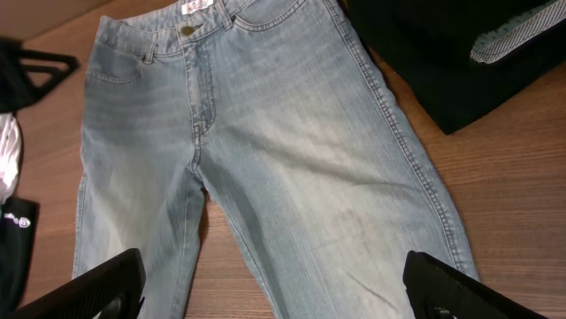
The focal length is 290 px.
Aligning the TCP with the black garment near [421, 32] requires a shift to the right.
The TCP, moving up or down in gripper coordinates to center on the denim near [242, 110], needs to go 2.9 centimeters down.
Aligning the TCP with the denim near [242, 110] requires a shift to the left.
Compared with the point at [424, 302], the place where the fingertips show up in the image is higher.
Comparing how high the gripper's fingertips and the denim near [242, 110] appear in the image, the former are lower.
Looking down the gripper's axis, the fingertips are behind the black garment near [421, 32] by 23.7 centimeters.
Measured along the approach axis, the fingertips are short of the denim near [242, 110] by 30.0 centimeters.
